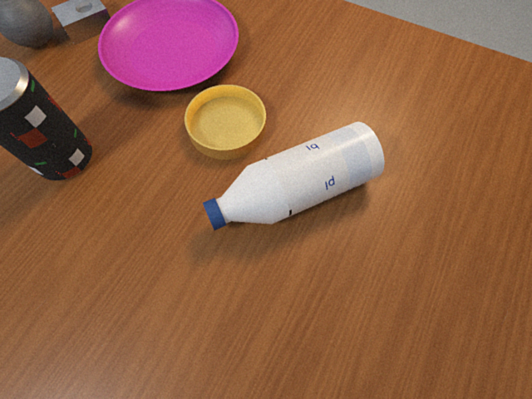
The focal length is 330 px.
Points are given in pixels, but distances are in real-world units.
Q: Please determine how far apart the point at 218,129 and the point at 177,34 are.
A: 7 in
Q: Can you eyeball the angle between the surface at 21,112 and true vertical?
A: 0 deg
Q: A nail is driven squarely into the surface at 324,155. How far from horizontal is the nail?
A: 86 deg
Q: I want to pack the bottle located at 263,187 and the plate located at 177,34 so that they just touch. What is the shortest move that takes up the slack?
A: 6 in
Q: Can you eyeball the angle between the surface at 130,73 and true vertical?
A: 63 deg
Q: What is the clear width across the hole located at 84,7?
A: 1 in
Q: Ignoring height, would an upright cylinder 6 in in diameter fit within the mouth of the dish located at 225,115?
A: no
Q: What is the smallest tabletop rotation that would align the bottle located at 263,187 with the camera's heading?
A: 66 deg
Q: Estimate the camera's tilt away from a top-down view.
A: 24 deg
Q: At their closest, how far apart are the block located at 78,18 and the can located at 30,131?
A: 6 in
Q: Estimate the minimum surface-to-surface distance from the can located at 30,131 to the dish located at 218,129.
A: 4 in
